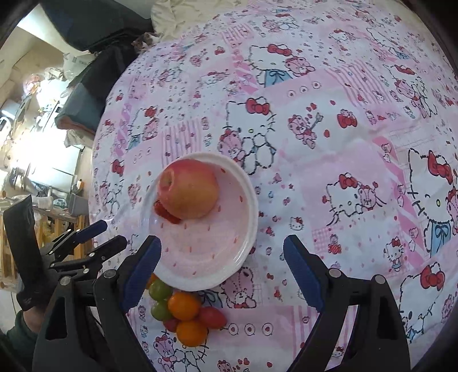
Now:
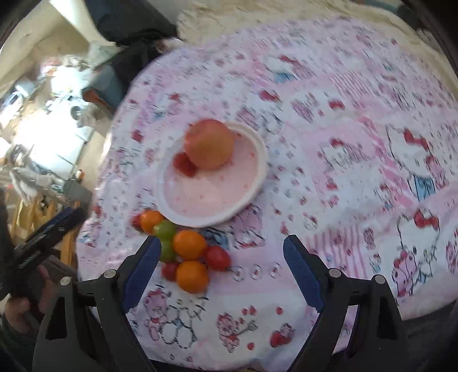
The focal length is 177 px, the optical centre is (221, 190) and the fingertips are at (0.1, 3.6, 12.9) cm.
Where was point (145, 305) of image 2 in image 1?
[155, 348]
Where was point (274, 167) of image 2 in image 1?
[268, 217]
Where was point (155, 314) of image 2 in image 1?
[165, 354]
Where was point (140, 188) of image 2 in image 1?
[129, 233]
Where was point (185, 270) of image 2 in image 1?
[183, 329]
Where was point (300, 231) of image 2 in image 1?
[293, 298]
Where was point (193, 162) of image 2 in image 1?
[173, 214]
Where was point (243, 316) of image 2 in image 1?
[239, 365]
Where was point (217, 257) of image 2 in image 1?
[212, 316]
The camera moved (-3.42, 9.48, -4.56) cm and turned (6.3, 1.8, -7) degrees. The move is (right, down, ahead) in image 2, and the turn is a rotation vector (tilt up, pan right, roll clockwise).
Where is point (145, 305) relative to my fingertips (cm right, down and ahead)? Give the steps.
In image 1: (155, 348)
Lens distortion: too large to triangulate
Depth ≈ 19.9 cm
Right of the camera ≈ -11.2 cm
Down from the camera ≈ 16.8 cm
Offset = (right, down, depth) − fingertips = (-11.2, 16.8, 19.9) − (0.1, 3.6, 12.9) = (-11.3, 13.2, 7.0) cm
Between the fingers? no
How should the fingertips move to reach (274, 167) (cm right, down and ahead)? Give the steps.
In image 1: (268, 217)
Lens distortion: small
Without the rotation = (268, 217) rotated by (-6.3, -1.8, 7) degrees = (258, 242)
Disparity in y = 242 − 167 = 75 px
Pixels from centre = 242 − 190 = 52 px
Depth = (focal length × move down − pixels from centre × move ahead) ÷ disparity = (177 × 9.48 − 52 × (-4.56)) ÷ 75 = (1677.96 − (-237.12)) ÷ 75 = 1915.08 ÷ 75 = 25.5 cm
Right of the camera ≈ 8.0 cm
Down from the camera ≈ -3.4 cm
Offset = (right, down, depth) − fingertips = (8.0, -3.4, 25.5) − (0.1, 3.6, 12.9) = (7.9, -7.0, 12.6) cm
Between the fingers? no
